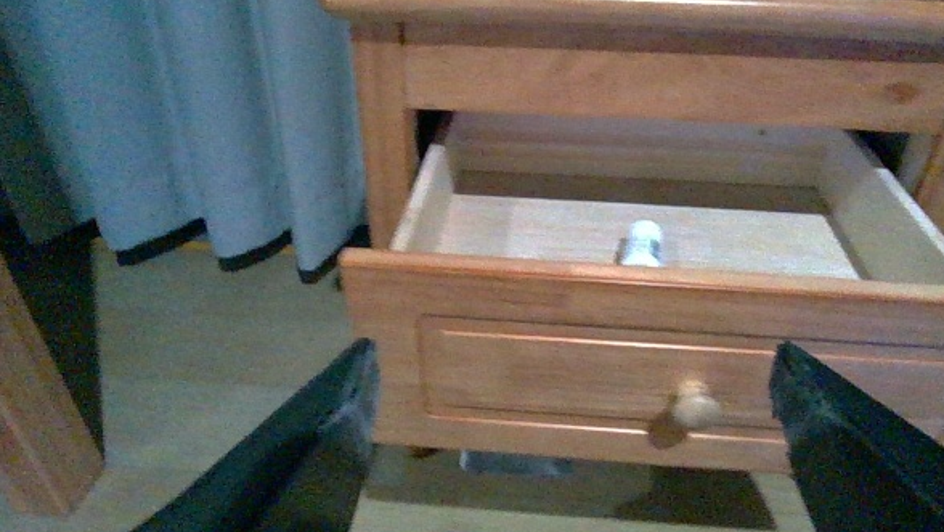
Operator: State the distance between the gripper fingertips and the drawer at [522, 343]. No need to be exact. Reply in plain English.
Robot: Measured from the fingertips, the drawer at [522, 343] is 0.26 m away.
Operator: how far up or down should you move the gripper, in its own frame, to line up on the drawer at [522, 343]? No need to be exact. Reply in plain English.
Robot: The gripper's vertical error to the drawer at [522, 343], expressed in its own frame, is 0.16 m down.
